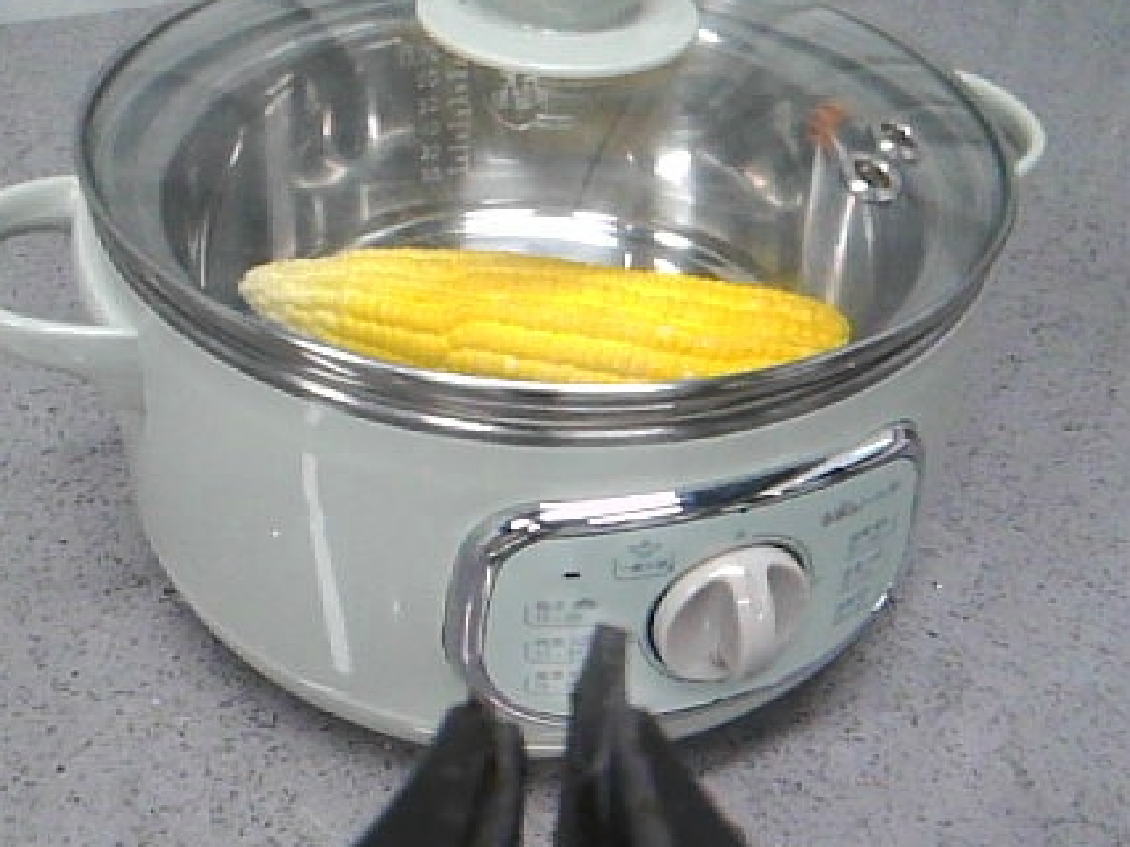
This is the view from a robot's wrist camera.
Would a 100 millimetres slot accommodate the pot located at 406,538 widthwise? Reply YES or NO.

NO.

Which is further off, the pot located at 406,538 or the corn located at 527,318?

The corn.

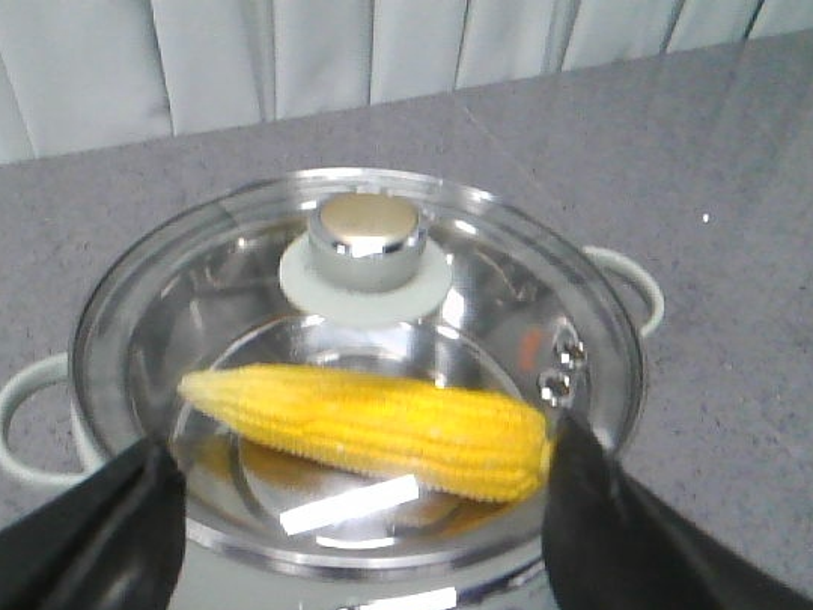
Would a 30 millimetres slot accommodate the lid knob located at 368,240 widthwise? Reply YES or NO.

NO.

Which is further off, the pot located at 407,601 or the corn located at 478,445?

The corn.

